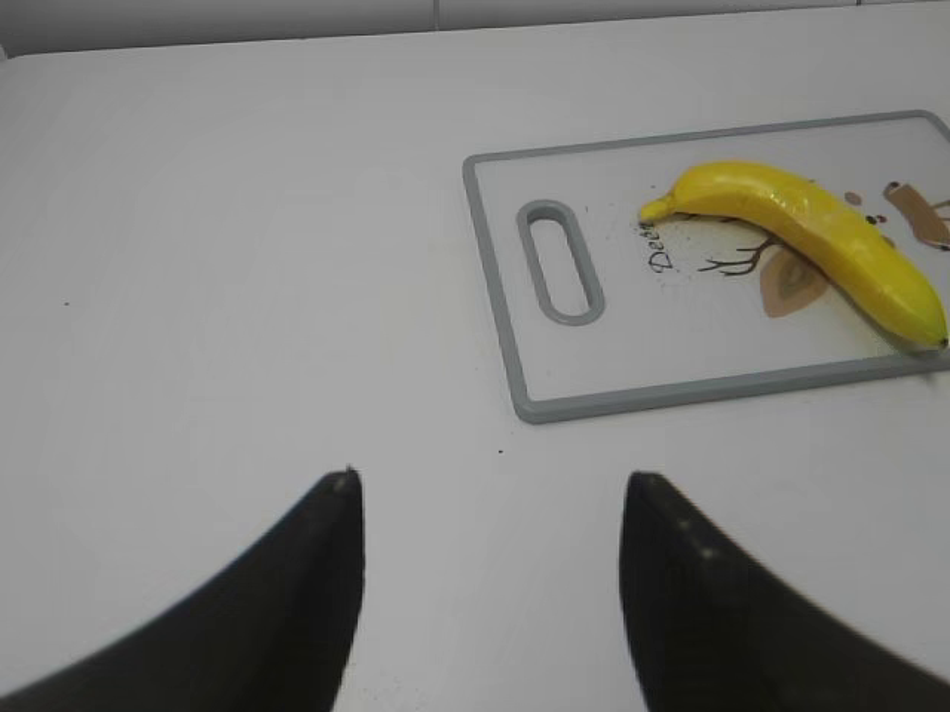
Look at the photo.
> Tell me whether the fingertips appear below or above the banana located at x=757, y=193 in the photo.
below
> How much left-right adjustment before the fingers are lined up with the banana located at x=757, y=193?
right 17.0 cm
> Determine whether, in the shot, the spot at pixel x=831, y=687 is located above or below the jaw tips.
below
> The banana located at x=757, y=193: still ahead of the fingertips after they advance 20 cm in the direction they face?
yep
